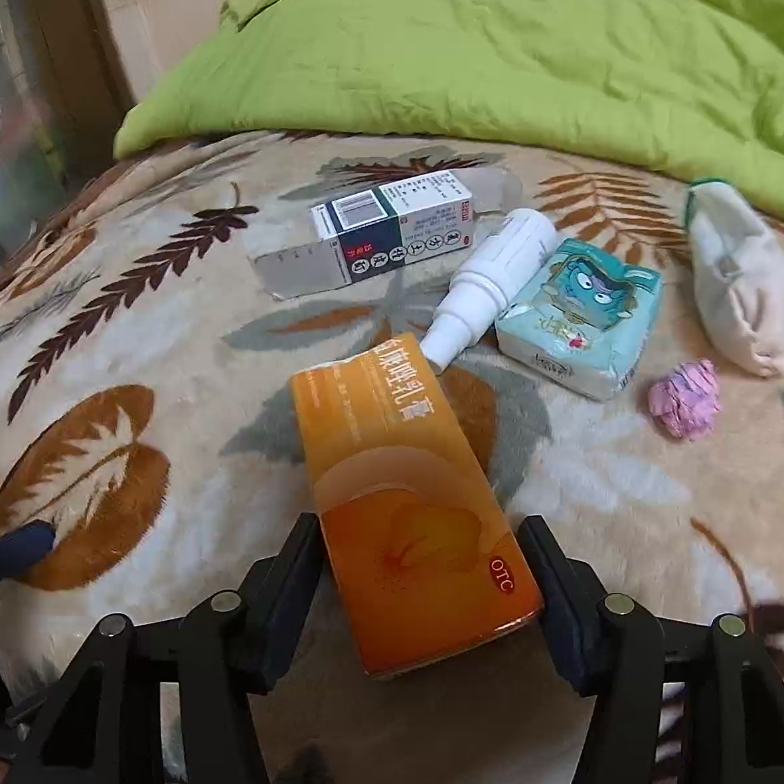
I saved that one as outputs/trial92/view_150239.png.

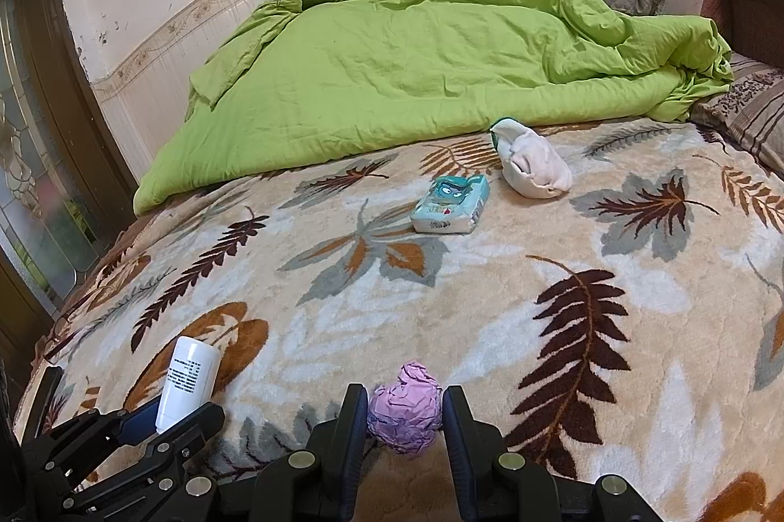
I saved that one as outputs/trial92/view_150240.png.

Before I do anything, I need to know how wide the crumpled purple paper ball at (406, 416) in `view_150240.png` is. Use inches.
1.2 in.
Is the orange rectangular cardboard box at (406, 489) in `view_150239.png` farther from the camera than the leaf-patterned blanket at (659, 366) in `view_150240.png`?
No.
